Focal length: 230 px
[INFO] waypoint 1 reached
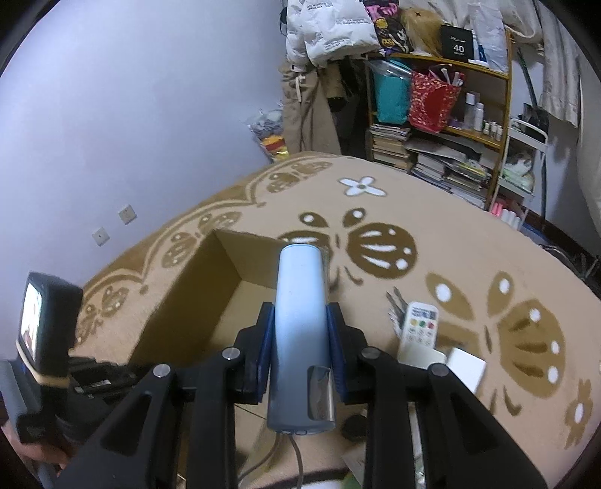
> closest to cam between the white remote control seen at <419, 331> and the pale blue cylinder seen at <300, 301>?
The pale blue cylinder
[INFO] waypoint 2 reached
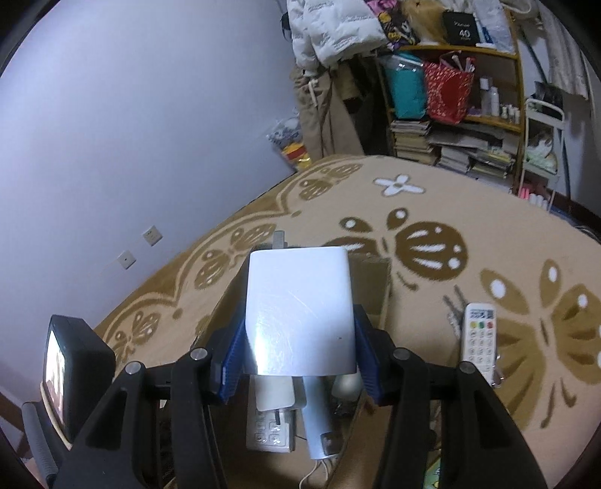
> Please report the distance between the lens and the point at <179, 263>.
48.2 cm
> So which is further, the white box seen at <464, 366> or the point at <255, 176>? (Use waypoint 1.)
The point at <255, 176>
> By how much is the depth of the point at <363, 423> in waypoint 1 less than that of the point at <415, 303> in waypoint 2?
6.7 cm
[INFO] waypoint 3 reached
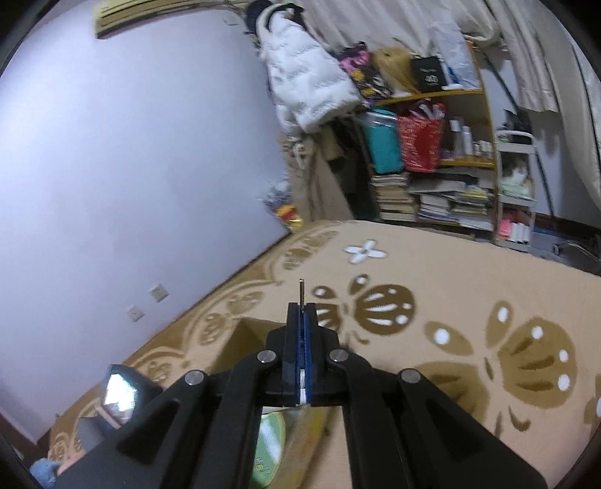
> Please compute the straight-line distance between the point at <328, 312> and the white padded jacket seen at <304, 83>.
84.5 cm
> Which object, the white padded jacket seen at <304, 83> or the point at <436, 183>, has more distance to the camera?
The point at <436, 183>
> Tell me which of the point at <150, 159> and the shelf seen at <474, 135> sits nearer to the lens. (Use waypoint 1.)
The shelf seen at <474, 135>
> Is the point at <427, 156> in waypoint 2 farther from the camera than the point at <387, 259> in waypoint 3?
Yes
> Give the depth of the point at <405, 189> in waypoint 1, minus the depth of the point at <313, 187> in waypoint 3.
-82.2 cm
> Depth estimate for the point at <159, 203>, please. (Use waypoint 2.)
101.5 cm
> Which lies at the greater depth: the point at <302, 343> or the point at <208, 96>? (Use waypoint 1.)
The point at <208, 96>
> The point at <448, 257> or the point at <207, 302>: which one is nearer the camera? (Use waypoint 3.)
The point at <448, 257>
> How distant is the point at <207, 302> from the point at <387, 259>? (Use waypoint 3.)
48.4 cm
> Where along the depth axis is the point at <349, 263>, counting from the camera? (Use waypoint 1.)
33.5 cm
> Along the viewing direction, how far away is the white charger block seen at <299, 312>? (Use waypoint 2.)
10.0 cm
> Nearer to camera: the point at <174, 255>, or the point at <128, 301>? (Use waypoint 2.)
The point at <128, 301>
